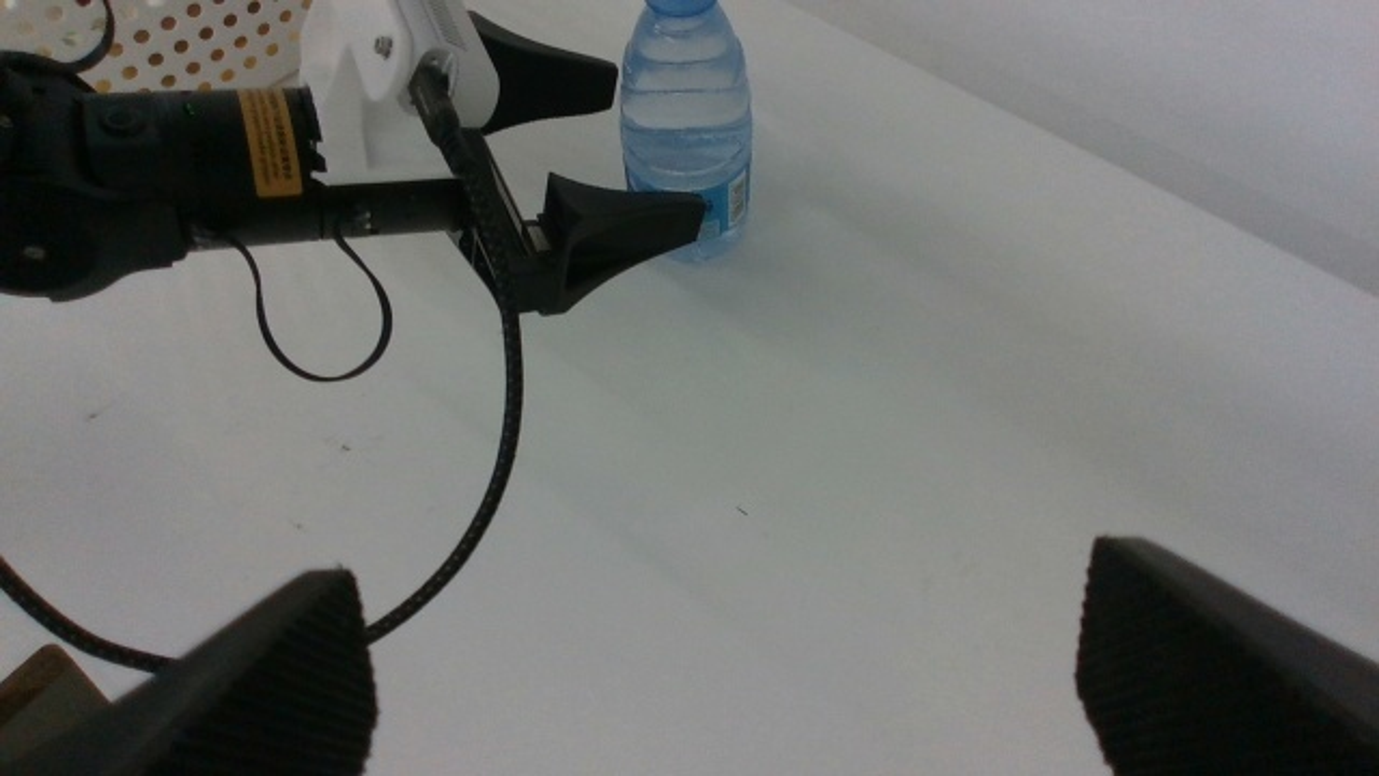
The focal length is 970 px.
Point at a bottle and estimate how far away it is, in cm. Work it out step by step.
Position in the image: (686, 95)
Edge pixels: (621, 131), (750, 131)
Apparent size = 750 − 621 = 129 px
Physical size ≈ 6.5 cm
Depth = focal length × physical size ÷ apparent size = 970 × 6.5 ÷ 129 = 48.9 cm
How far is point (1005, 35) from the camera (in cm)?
63.1
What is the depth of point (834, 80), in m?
0.621
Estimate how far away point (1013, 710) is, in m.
0.415
